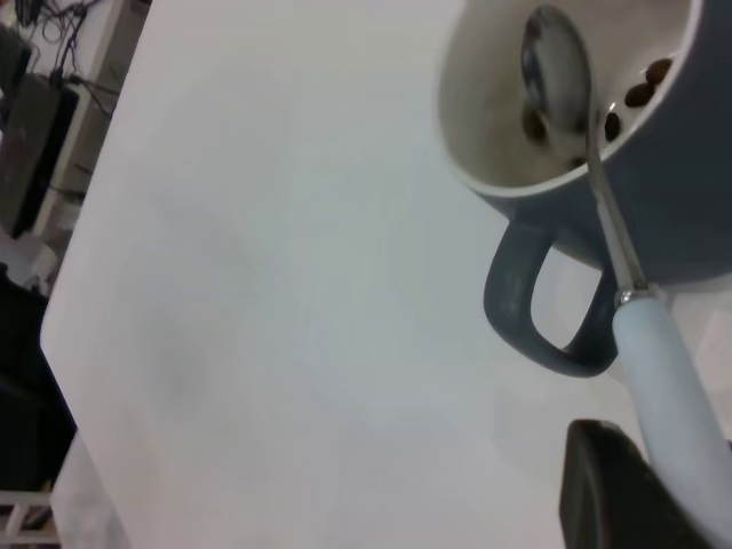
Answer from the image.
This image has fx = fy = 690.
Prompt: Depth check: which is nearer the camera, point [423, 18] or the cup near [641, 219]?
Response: The cup near [641, 219]

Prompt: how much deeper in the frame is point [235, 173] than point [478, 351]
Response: 7.7 in

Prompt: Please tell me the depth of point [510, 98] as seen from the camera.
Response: 7.9 in

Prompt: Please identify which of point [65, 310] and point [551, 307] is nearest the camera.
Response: Point [551, 307]

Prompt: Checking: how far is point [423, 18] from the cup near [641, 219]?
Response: 8.6 in

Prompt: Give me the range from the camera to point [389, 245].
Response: 13.2 in

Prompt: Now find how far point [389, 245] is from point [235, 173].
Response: 7.1 in

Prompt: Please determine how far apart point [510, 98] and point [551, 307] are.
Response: 3.5 in

